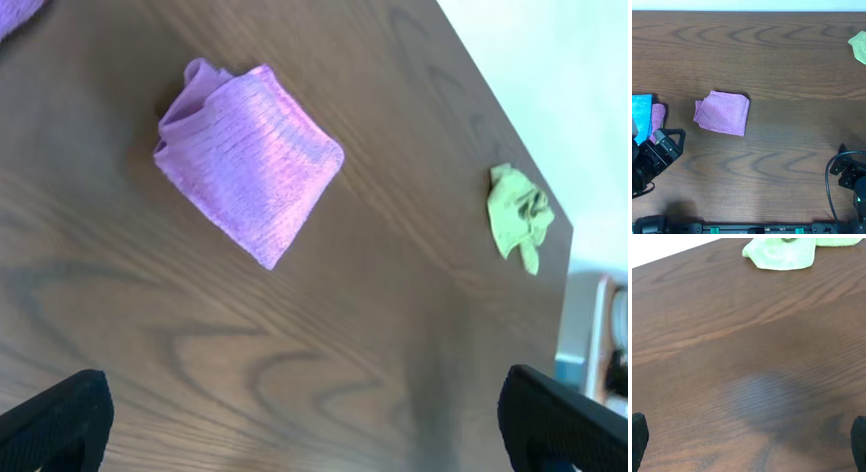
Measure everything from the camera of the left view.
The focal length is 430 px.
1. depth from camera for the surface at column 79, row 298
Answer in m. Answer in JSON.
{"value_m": 0.288}
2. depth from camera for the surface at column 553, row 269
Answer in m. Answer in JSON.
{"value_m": 0.963}
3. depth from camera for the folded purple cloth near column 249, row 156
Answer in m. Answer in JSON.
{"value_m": 0.332}
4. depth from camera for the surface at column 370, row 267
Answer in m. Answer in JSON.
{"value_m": 0.511}
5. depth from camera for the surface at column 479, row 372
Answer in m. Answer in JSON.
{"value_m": 0.709}
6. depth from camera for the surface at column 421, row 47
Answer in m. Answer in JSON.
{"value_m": 0.587}
